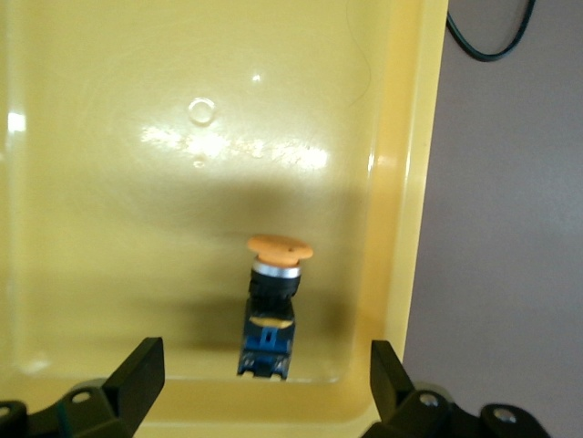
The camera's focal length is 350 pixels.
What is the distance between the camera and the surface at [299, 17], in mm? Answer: Depth: 208 millimetres.
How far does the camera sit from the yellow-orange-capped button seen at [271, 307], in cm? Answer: Its depth is about 19.7 centimetres.
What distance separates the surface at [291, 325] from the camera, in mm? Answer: It's roughly 195 millimetres from the lens.
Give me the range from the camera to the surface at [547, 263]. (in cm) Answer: Roughly 24.9 centimetres from the viewpoint.
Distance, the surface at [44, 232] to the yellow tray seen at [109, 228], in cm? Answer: Around 3.8 centimetres, point to point.
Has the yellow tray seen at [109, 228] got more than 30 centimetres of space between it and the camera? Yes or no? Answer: no
